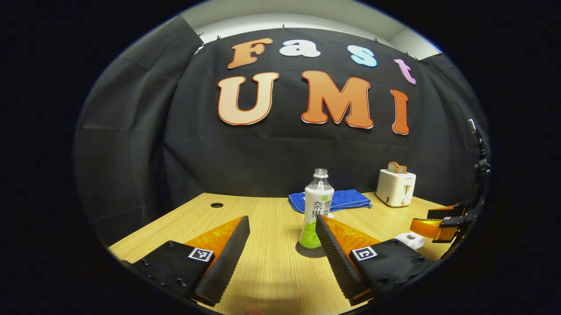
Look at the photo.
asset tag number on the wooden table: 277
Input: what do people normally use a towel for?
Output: drying or wiping things
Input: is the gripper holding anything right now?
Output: No, the jaws are open and not gripping anything.
Input: Camera distance of the spot at (x=194, y=173) in metres?
Output: 0.637 metres
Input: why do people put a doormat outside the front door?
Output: So people can wipe dirt off their shoes before coming in.
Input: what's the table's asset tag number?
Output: The table's asset tag number is 277.
Input: Kindly provide the distance between the spot at (x=208, y=173) and the towel seen at (x=346, y=199). Report lengths in metres.
Output: 0.656 metres
Input: What's the distance to the towel seen at (x=346, y=199) from the camera position in metres?
Output: 0.519 metres
Input: What's the depth of the spot at (x=253, y=163) in this frame in metres?
Output: 0.630 metres
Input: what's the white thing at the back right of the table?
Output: a toaster
